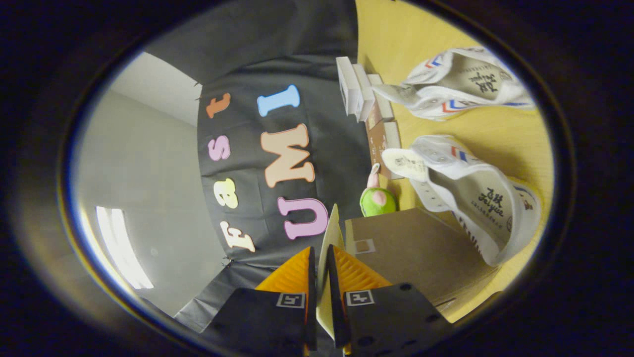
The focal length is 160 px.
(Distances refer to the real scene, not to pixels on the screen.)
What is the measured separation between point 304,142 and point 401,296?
831mm

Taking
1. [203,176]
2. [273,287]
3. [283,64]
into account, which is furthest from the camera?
[203,176]

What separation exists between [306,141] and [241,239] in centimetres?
84.3

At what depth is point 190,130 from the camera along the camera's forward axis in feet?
2.96

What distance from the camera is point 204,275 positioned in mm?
940

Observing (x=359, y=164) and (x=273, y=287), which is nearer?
(x=273, y=287)

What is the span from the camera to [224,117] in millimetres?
817

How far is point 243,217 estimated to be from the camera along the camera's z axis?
3.047ft

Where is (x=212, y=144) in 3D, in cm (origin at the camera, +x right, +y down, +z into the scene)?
(-69.9, -30.3, 85.8)

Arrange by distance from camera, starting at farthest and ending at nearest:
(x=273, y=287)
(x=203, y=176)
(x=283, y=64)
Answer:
(x=203, y=176), (x=283, y=64), (x=273, y=287)

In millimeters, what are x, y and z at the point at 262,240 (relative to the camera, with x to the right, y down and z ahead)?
(-367, 411, 943)

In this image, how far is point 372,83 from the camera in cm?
34.0

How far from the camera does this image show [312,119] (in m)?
0.78

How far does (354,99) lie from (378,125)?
0.11 meters

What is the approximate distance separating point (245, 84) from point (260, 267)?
1450 millimetres

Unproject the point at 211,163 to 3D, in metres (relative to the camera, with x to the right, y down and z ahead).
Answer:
(-0.712, -0.157, 0.887)

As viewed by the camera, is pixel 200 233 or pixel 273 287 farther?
pixel 200 233

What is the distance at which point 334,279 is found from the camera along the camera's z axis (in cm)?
8.4

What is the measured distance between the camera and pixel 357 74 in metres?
0.35

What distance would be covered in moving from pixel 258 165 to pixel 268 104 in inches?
16.03

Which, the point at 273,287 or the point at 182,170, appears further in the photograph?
the point at 182,170

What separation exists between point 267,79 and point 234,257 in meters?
1.44

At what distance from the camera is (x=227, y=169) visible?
2.895 ft
